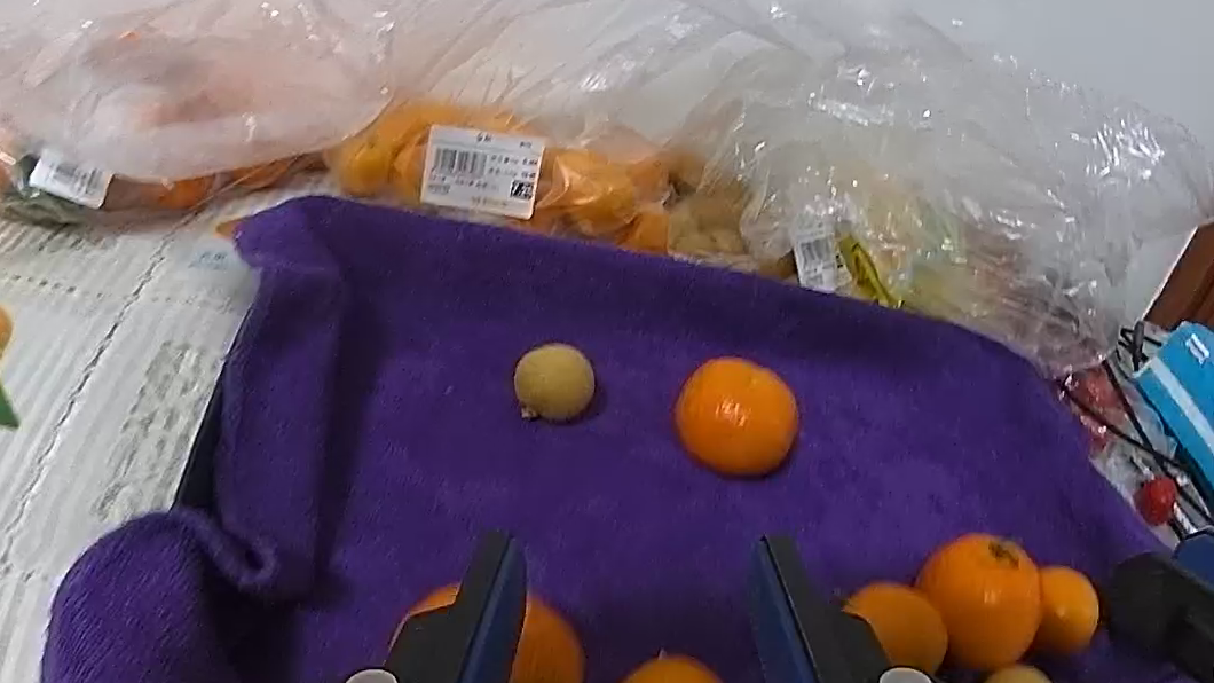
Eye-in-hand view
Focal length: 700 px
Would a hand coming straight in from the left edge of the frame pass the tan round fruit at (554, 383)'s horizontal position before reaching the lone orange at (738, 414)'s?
yes
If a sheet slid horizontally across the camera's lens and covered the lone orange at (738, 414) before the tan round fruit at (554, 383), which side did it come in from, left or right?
right
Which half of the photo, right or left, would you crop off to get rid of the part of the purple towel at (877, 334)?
right
